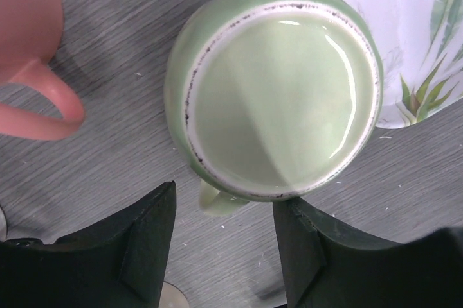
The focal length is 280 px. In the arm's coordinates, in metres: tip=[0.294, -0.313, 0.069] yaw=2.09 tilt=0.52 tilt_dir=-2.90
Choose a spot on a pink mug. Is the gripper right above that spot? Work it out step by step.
Pink mug: at (9, 30)
Spot straight below the gripper: (213, 154)
Gap right in the picture ≈ -0.084 m
Gap up in the picture ≈ 0.078 m
Picture right, in the arm's axes = (cos(yaw), sin(yaw)) = (cos(2.09), sin(2.09)) = (-0.496, 0.868)
Picture up, in the arm's axes = (-sin(yaw), cos(yaw)) = (-0.868, -0.496)
Move = gap right · picture right + gap up · picture up = -0.084 · (-0.496, 0.868) + 0.078 · (-0.868, -0.496) = (-0.026, -0.112) m
New position = tip + move = (0.294, -0.313) + (-0.026, -0.112) = (0.268, -0.425) m
Length of the move = √((-0.026)² + (-0.112)²) = 0.115 m
Lined up (within 0.02 m)? 0.115 ≥ 0.02, so no
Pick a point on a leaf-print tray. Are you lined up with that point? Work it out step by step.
Leaf-print tray: at (437, 35)
Spot straight below the gripper: (213, 154)
Gap right in the picture ≈ 0.146 m
Gap up in the picture ≈ 0.079 m
Picture right, in the arm's axes = (cos(yaw), sin(yaw)) = (cos(2.09), sin(2.09)) = (-0.496, 0.868)
Picture up, in the arm's axes = (-sin(yaw), cos(yaw)) = (-0.868, -0.496)
Move = gap right · picture right + gap up · picture up = 0.146 · (-0.496, 0.868) + 0.079 · (-0.868, -0.496) = (-0.141, 0.088) m
New position = tip + move = (0.294, -0.313) + (-0.141, 0.088) = (0.153, -0.225) m
Length of the move = √((-0.141)² + 0.088²) = 0.166 m
Lined up (within 0.02 m)? 0.166 ≥ 0.02, so no
